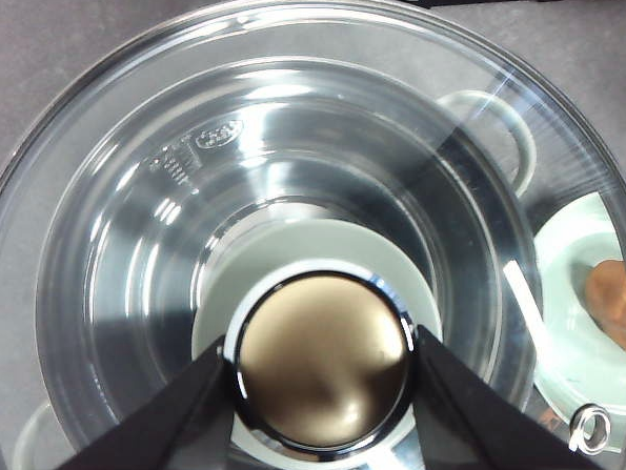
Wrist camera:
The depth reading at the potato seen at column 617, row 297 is 34.0 cm.
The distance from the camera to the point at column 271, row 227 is 14.2 cm.
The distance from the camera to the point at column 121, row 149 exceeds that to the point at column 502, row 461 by 12.8 cm.
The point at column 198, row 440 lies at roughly 8.6 cm from the camera.
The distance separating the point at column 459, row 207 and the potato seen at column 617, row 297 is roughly 16.1 cm.
